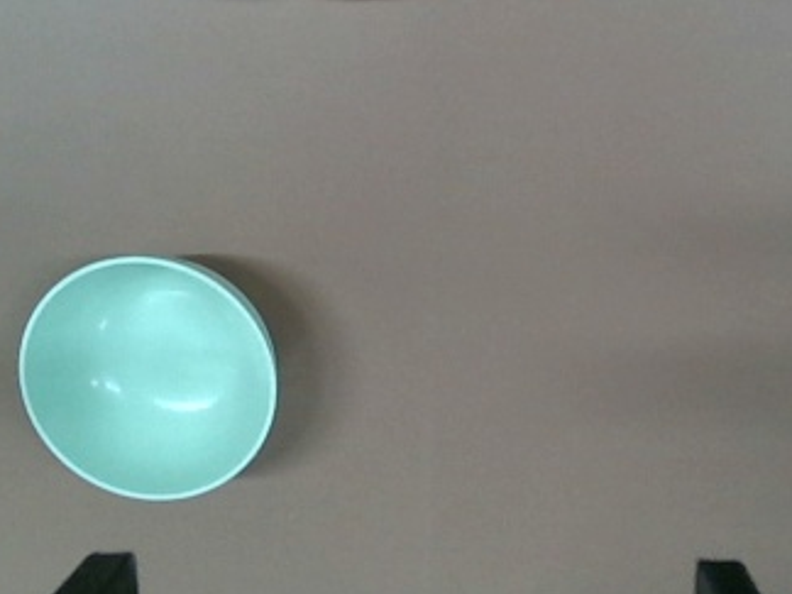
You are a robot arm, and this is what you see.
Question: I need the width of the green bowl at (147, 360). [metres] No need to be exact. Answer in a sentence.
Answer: Width-wise, the green bowl at (147, 360) comes in at 0.13 metres.

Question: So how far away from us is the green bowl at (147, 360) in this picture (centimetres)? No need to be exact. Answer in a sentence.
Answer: The depth of the green bowl at (147, 360) is 54 centimetres.

